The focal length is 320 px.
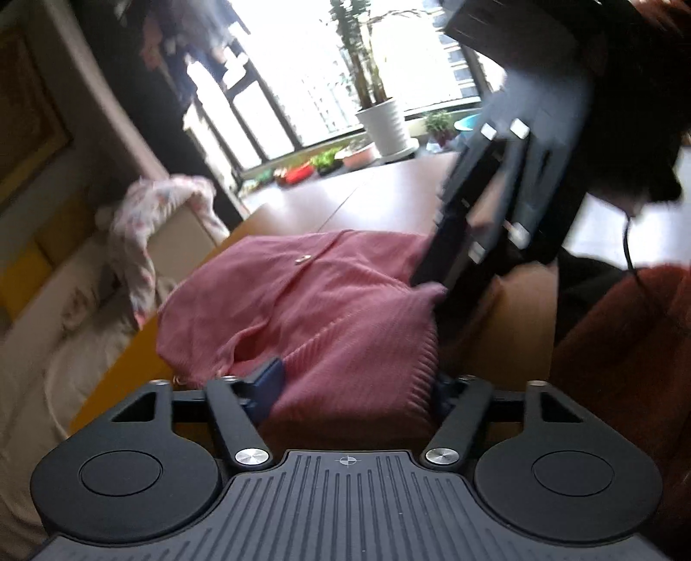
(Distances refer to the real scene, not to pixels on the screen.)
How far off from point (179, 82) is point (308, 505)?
1.695 metres

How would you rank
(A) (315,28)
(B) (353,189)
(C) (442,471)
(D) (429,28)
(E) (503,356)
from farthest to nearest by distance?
1. (A) (315,28)
2. (D) (429,28)
3. (B) (353,189)
4. (E) (503,356)
5. (C) (442,471)

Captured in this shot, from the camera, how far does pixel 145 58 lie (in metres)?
0.959

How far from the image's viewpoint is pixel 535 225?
0.111 m

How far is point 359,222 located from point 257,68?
3.120 metres

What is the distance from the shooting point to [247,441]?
0.068 m

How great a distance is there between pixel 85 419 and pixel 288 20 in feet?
9.394

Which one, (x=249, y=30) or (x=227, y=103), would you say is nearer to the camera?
(x=249, y=30)

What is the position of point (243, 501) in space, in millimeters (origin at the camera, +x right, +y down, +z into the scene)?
(-18, 38, 45)

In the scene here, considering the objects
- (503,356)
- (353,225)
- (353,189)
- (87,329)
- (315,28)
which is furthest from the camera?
(315,28)

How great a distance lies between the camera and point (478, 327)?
179 millimetres

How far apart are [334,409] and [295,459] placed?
59 millimetres

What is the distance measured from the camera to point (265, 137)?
3089mm

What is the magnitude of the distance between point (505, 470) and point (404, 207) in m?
0.291

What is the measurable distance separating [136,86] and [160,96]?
137 millimetres

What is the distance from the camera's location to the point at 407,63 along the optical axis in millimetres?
1725

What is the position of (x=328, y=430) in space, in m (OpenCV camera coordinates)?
(-0.008, 0.058, 0.120)

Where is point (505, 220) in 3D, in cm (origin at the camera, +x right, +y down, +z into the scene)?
(6.9, -2.8, 12.8)

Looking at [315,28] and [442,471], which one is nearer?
[442,471]

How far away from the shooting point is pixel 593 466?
44mm

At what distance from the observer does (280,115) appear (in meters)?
2.833

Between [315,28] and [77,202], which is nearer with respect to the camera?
[77,202]

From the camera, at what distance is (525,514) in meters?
0.038
